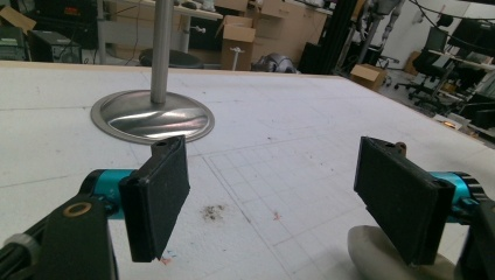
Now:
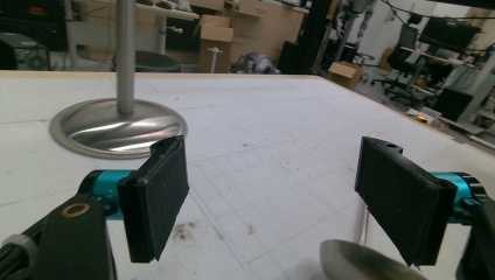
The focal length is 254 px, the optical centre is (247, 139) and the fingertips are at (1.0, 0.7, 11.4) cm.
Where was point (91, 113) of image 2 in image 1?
[127, 102]
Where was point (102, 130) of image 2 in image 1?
[136, 117]
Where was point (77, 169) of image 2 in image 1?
[116, 152]
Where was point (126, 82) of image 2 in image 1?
[161, 74]
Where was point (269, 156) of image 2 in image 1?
[293, 150]
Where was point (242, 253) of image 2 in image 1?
[268, 236]
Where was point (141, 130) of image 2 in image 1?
[173, 119]
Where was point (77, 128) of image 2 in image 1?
[115, 115]
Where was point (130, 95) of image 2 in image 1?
[163, 86]
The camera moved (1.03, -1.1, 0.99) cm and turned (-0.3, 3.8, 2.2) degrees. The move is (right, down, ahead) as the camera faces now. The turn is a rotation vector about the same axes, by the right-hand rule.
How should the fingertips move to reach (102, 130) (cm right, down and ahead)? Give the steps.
Match in image 1: (136, 117)
Lens distortion: small, but there's too little parallax to triangulate reliably
Depth ≈ 27.7 cm
Right of the camera ≈ -16.0 cm
Down from the camera ≈ -1.1 cm
From the fingertips = (right, down, depth) - fingertips = (-16.0, -1.1, 27.7) - (1.0, 0.7, 11.4) = (-17.0, -1.8, 16.3) cm
Would the fingertips close on that exact spot? no
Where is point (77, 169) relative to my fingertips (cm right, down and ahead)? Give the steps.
Match in image 1: (116, 152)
Lens distortion: small
Corrected for the turn = (116, 152) rotated by (0.3, -3.8, -2.2) degrees = (95, 157)
Shift in x = 95 - 77 = 18 px
Pixels from centre = 95 - 247 = -152 px
Depth = (focal length · move right - pixels from centre · move ahead) / shift = (254 · 1.03 - (-152) · 0.99) / 18 = (261.62 - (-150.48)) / 18 = 412.1 / 18 = 22.9 cm
Right of the camera ≈ -15.5 cm
Down from the camera ≈ 2.7 cm
From the fingertips = (right, down, depth) - fingertips = (-15.5, 2.7, 22.9) - (1.0, 0.7, 11.4) = (-16.5, 2.0, 11.5) cm
Would the fingertips close on that exact spot? no
